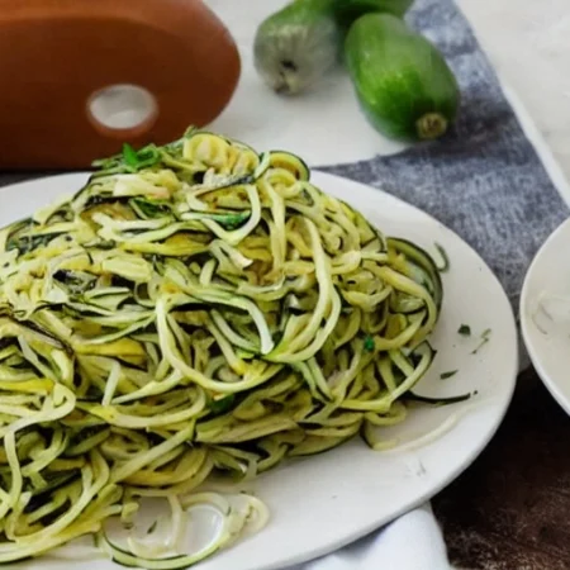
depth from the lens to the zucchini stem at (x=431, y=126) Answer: Approximately 37.6 inches.
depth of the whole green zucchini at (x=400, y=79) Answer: Approximately 37.2 inches.
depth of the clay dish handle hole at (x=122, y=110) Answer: Approximately 37.6 inches.
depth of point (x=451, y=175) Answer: Approximately 36.9 inches.
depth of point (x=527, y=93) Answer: Approximately 41.6 inches.
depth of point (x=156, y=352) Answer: Approximately 29.3 inches.
